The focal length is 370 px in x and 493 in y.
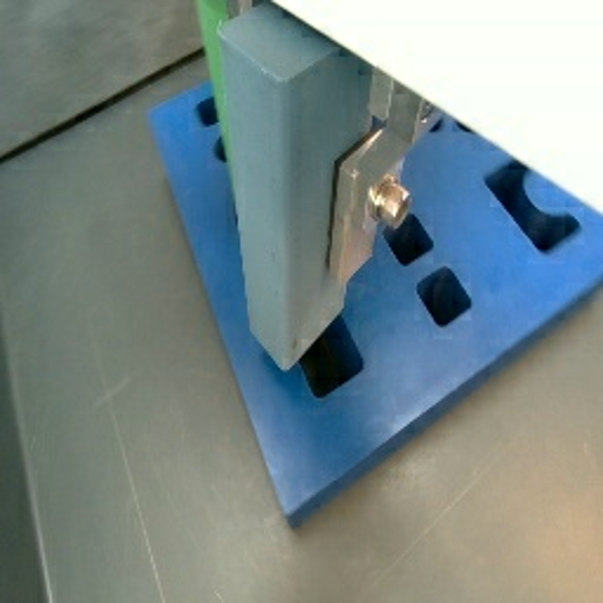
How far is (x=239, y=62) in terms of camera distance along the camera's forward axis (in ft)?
0.314

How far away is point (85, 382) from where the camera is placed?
242 mm

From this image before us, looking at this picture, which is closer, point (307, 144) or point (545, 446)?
point (307, 144)

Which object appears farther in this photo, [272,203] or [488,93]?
[272,203]

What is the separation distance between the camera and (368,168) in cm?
11.4

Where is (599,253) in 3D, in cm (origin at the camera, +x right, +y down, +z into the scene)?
(16.9, -2.1, 20.3)

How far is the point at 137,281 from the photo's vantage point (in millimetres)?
271

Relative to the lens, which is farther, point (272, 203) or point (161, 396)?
point (161, 396)

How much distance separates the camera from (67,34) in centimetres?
32.3

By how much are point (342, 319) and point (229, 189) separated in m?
0.097

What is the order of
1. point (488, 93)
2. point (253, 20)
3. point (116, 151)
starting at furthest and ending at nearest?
point (116, 151), point (253, 20), point (488, 93)

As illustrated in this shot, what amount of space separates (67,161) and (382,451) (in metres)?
0.319

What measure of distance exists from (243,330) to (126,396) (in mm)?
98

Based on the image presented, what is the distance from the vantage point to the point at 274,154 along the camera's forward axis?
101 mm

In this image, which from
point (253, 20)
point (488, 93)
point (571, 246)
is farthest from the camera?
point (571, 246)

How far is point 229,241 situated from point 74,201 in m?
0.173

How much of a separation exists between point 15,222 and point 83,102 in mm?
103

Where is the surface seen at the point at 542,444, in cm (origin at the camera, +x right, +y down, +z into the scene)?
(14.5, 6.1, 21.4)

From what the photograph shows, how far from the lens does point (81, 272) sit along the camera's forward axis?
0.276m

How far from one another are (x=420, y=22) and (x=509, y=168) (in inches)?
7.95

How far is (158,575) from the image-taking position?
197 millimetres

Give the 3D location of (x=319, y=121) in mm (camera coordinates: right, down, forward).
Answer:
(7, -38, 101)

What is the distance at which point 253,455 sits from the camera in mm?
219
